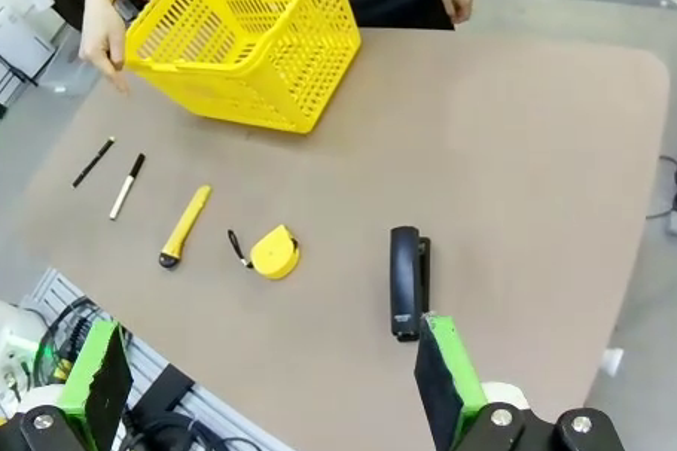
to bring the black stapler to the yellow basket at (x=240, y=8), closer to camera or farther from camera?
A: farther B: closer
A
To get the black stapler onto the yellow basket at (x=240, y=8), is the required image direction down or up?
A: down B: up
B
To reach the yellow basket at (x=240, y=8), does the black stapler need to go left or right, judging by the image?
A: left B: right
A
